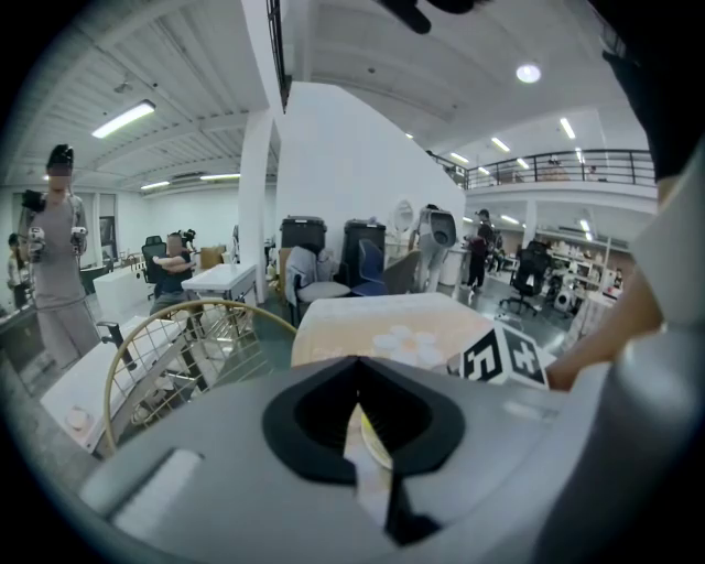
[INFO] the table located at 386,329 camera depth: 0.47 m
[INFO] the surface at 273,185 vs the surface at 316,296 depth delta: 3.11 m
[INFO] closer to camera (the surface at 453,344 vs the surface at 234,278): The surface at 453,344
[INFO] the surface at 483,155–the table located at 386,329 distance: 9.60 m
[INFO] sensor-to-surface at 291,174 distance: 2.30 m
